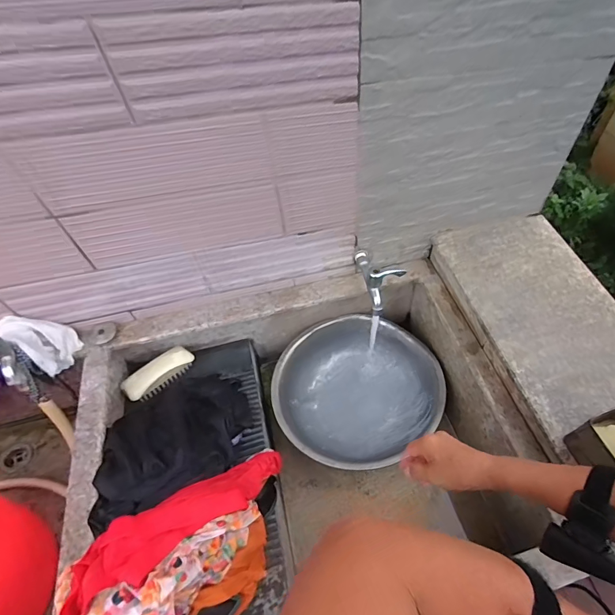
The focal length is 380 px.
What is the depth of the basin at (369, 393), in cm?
78.4
